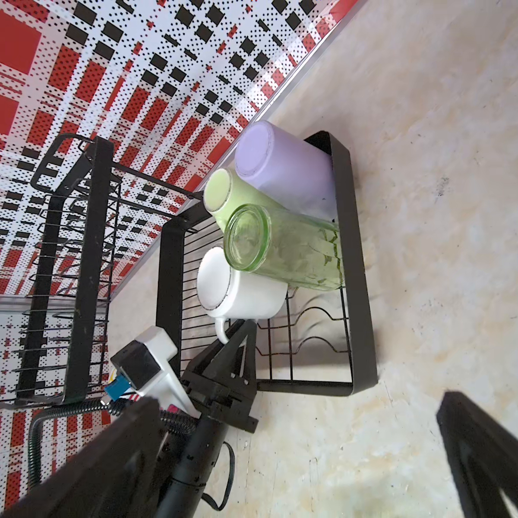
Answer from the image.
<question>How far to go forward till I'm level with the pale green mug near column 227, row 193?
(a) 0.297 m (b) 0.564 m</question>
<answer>(a) 0.297 m</answer>
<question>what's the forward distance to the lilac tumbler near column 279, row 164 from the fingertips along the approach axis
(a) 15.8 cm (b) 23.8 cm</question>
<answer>(b) 23.8 cm</answer>
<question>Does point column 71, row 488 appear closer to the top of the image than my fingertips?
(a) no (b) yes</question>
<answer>(a) no</answer>
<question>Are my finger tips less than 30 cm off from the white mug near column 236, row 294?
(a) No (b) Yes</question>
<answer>(b) Yes</answer>
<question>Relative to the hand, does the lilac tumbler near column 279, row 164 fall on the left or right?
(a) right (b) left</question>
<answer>(b) left</answer>
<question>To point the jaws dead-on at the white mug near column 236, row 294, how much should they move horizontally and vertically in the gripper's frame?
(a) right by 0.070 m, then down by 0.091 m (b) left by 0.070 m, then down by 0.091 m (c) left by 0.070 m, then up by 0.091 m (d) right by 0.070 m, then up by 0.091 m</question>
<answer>(b) left by 0.070 m, then down by 0.091 m</answer>
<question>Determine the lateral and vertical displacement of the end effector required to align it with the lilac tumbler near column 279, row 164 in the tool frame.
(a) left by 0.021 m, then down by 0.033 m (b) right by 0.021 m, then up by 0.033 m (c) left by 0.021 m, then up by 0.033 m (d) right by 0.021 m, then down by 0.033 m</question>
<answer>(c) left by 0.021 m, then up by 0.033 m</answer>
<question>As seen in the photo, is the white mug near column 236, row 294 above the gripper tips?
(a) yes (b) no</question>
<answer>(a) yes</answer>
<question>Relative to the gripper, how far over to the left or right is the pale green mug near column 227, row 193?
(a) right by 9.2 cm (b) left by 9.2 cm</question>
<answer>(b) left by 9.2 cm</answer>
